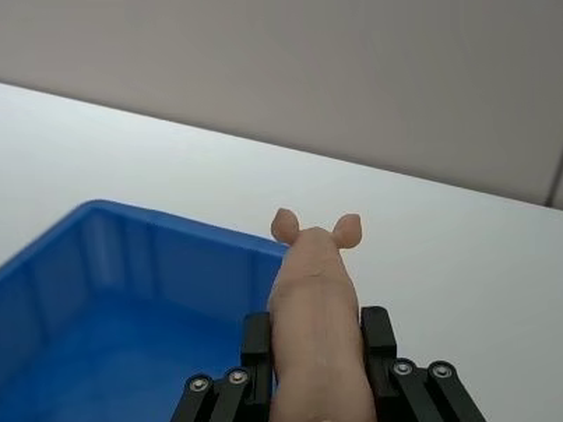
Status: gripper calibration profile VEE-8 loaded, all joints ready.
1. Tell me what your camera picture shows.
A pink toy animal that looks like a pig is held between two black gripper fingers, beside a blue plastic bin on a white surface.
2. is the pink doll seen at <316, 320> further away than 32 cm from cam
Write 1 for yes and 0 for no.
0
3. How far into the scene is the surface at <139, 309>, counting from the camera?
38.6 cm
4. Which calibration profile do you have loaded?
VEE-8
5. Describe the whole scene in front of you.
My black gripper fingers are around a pink, pig-like toy with two small round ears. To the left is an open blue plastic bin with nothing visible inside it. Both are over a white surface, with a plain greyish wall or panel behind.
6. Estimate depth: the surface at <49, 71>.
67.3 cm
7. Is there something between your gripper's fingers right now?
Yes, there is.
8. From the camera's point of view, is the surface at <92, 337> or the surface at <127, 178> farther away?
the surface at <127, 178>
